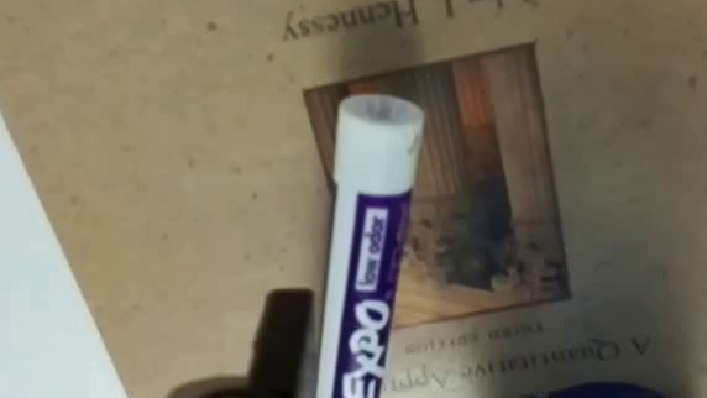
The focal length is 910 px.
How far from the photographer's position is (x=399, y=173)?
0.640 feet

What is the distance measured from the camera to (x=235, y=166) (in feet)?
0.701

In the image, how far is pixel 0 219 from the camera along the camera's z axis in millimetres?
330

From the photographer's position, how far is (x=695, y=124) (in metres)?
0.205

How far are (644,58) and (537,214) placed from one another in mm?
44

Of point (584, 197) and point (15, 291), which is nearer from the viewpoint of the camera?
point (584, 197)

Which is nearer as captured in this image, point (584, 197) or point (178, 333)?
point (584, 197)

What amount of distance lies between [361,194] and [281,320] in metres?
0.060

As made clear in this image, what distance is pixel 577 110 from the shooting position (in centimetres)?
20.5

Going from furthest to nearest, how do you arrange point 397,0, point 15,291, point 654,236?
point 15,291 > point 654,236 > point 397,0

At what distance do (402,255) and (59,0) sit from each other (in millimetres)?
93

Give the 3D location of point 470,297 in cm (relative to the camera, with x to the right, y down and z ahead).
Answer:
(3.0, 2.5, 22.8)

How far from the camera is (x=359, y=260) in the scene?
8.06 inches

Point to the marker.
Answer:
[366,283]

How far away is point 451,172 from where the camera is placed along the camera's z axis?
0.213 meters

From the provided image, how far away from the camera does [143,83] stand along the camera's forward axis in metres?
0.205

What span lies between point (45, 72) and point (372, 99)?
7.2 centimetres

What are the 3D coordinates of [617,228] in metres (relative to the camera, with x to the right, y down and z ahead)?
(0.064, 0.007, 0.217)
